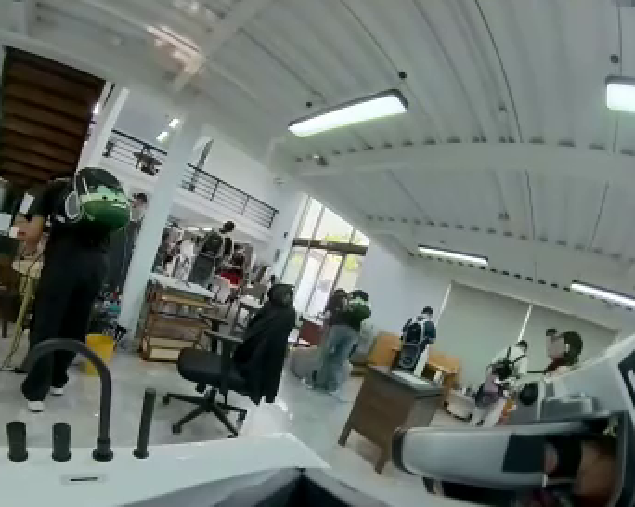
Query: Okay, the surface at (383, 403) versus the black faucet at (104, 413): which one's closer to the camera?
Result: the black faucet at (104, 413)
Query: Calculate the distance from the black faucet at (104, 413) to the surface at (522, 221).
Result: about 13.0 feet
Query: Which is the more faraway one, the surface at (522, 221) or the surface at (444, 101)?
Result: the surface at (522, 221)
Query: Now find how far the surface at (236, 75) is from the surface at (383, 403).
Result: about 9.9 feet
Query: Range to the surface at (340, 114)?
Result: about 7.3 feet
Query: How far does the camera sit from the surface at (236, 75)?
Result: about 7.9 feet
